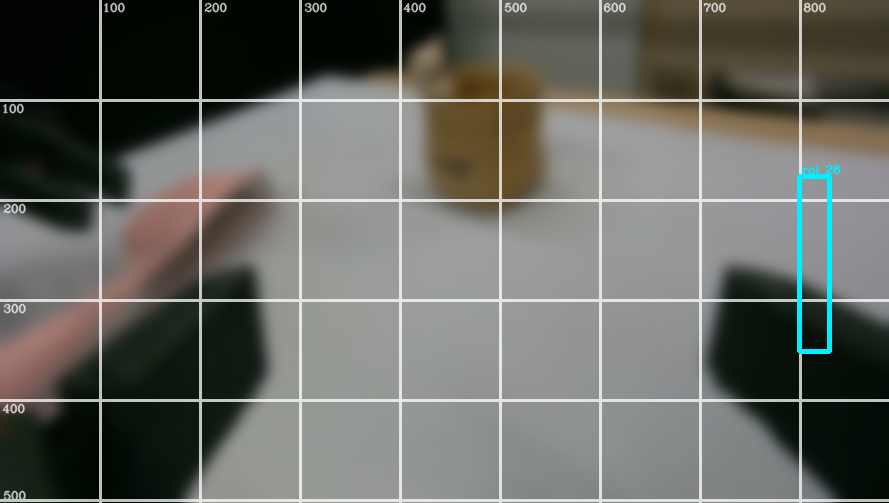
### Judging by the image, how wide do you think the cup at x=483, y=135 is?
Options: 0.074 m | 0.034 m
0.074 m

